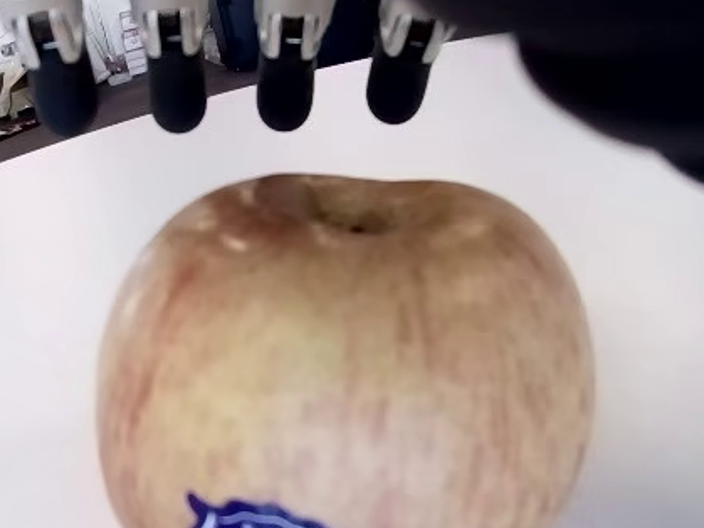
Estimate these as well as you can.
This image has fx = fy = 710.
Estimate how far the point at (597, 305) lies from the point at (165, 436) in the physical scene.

Straight line: 17.0 cm.

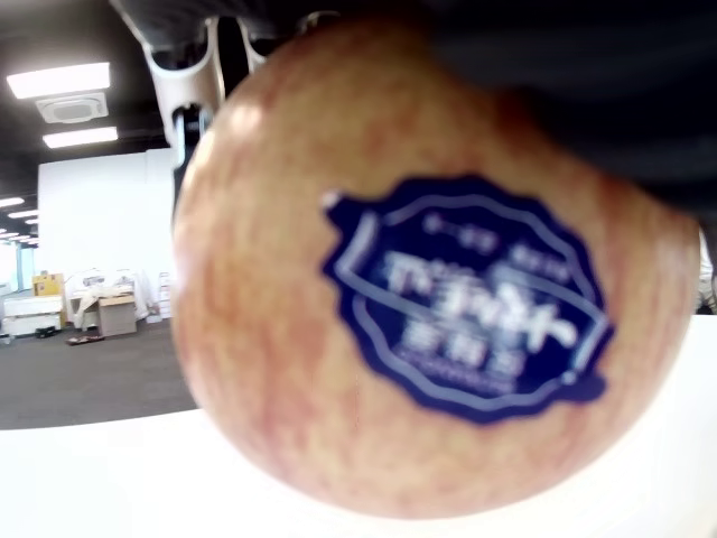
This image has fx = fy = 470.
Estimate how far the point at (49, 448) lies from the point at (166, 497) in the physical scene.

Straight line: 19.4 cm.

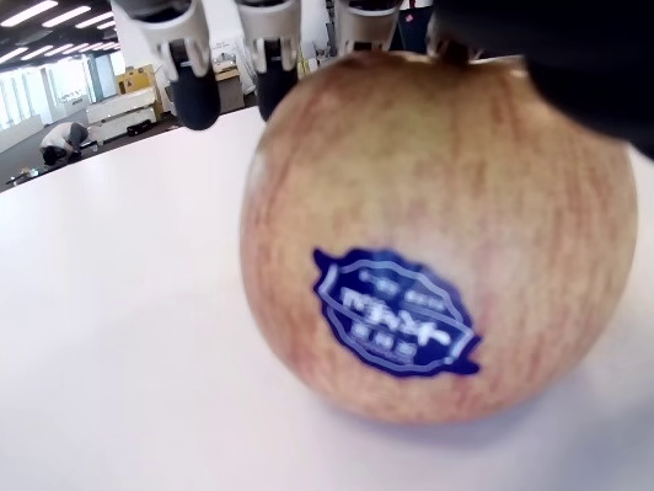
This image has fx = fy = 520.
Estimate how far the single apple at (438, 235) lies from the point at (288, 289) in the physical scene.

Straight line: 3.1 cm.

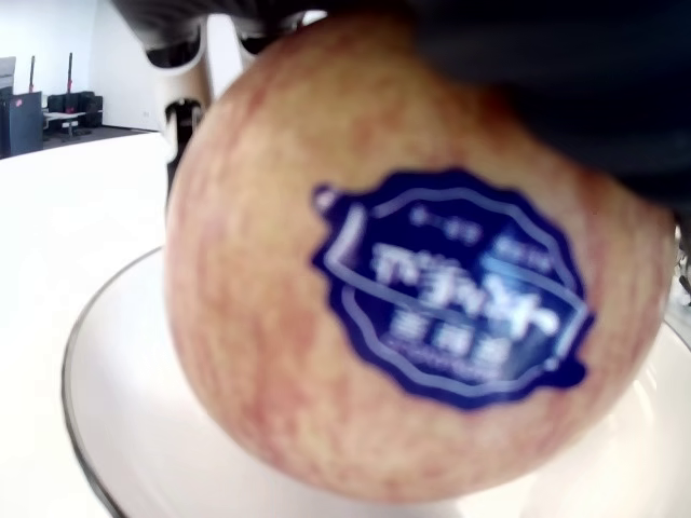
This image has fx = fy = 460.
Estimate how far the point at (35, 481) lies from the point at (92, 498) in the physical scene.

Straight line: 1.9 cm.

